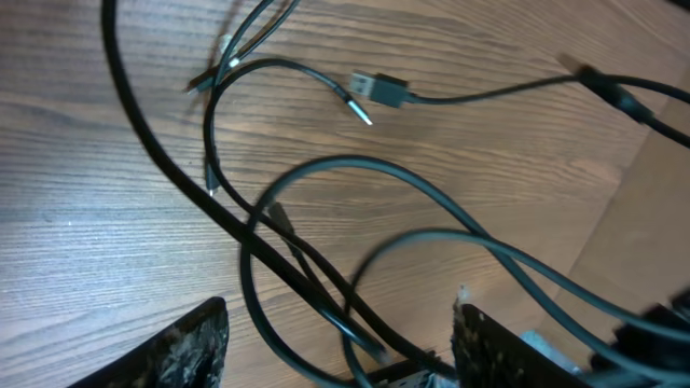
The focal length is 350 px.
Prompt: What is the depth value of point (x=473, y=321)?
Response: 8.3 centimeters

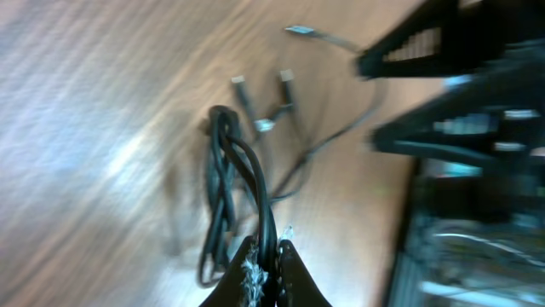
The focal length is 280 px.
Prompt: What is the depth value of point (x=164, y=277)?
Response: 22.5 centimeters

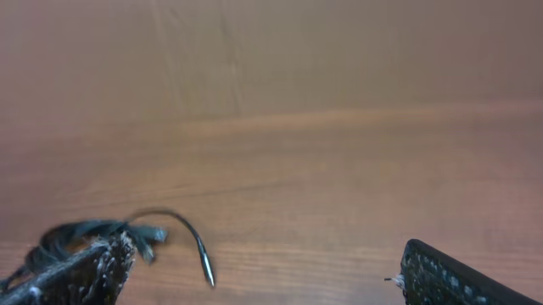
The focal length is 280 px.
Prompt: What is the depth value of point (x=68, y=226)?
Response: 33.7 centimeters

